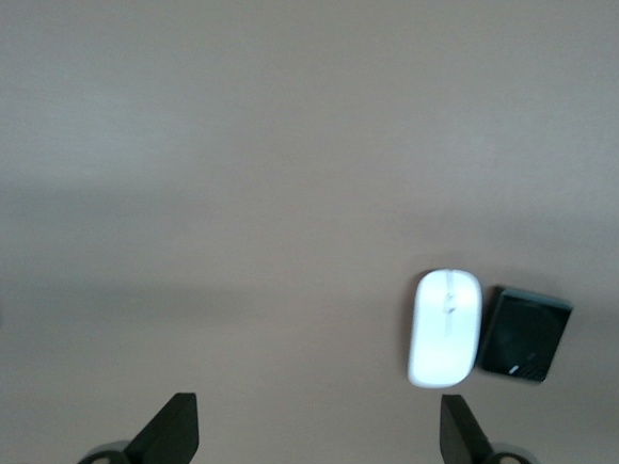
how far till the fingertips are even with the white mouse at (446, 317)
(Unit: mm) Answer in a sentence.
Along where the gripper points, the separation between its tips and the white mouse at (446, 317) is 196 mm.

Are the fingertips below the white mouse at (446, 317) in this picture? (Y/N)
Y.

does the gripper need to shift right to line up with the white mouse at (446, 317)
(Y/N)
Y

